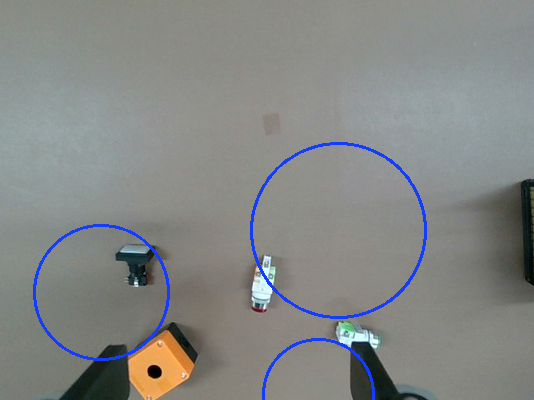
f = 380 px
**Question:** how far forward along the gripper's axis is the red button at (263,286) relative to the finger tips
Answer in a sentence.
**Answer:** Along the tool axis, the red button at (263,286) sits beyond the tool tip by 38.0 cm.

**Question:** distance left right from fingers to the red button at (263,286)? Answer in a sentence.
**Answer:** The lateral shift required before the jaws line up with the red button at (263,286) is 0.6 cm to the right.

